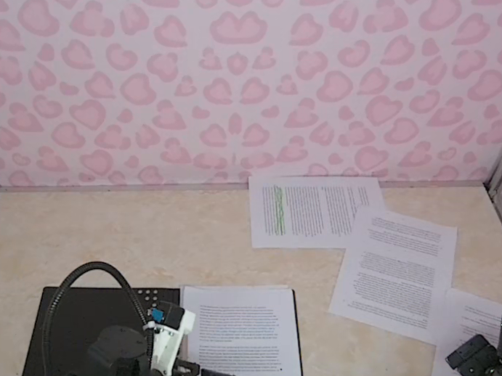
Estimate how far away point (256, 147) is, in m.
1.183
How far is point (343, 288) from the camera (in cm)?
106.1
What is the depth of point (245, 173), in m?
1.246
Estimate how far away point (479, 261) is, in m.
1.105
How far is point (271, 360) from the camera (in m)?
0.961
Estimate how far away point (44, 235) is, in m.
1.159
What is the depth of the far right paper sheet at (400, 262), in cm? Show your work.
Physical span ≈ 22.1 cm
Edge pixels: (343, 257), (456, 266)
Span in pixels = √((456 - 343)² + (266 - 257)²) = 113 px
Focal length ≈ 540 px
Depth = focal length · physical span / span in pixels = 540 · 22.1 / 113 = 105.6 cm
